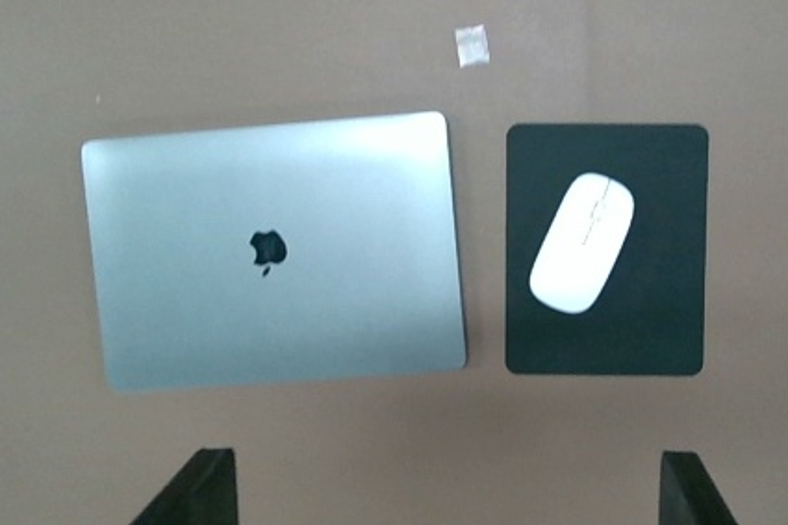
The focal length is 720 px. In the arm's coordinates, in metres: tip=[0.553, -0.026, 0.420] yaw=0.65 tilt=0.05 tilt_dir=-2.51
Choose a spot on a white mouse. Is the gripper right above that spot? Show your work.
White mouse: pixel (590, 225)
Going straight down, the gripper lands at: (507, 228)
Offset right in the picture: about 0.068 m
Offset up in the picture: about 0.001 m
Picture right, in the arm's axes = (cos(yaw), sin(yaw)) = (cos(0.65), sin(0.65)) = (0.796, 0.605)
Picture up, in the arm's axes = (-sin(yaw), cos(yaw)) = (-0.605, 0.796)
Move = offset right * picture right + offset up * picture up = 0.068 * (0.796, 0.605) + 0.001 * (-0.605, 0.796) = (0.054, 0.042) m
Goal = tip + move = (0.553, -0.026) + (0.054, 0.042) = (0.607, 0.016) m
Distance to move = sqrt(0.054^2 + 0.042^2) = 0.068 m
Lined up (within 0.02 m)? 0.068 >= 0.02, so no
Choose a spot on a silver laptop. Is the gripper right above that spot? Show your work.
Silver laptop: pixel (280, 253)
Going straight down, the gripper lands at: (507, 228)
Offset right in the picture: about -0.183 m
Offset up in the picture: about -0.016 m
Picture right, in the arm's axes = (cos(yaw), sin(yaw)) = (cos(0.65), sin(0.65)) = (0.796, 0.605)
Picture up, in the arm's axes = (-sin(yaw), cos(yaw)) = (-0.605, 0.796)
Move = offset right * picture right + offset up * picture up = -0.183 * (0.796, 0.605) + (-0.016) * (-0.605, 0.796) = (-0.136, -0.123) m
Goal = tip + move = (0.553, -0.026) + (-0.136, -0.123) = (0.417, -0.149) m
Distance to move = sqrt((-0.136)^2 + (-0.123)^2) = 0.183 m
Lined up (within 0.02 m)? 0.183 >= 0.02, so no
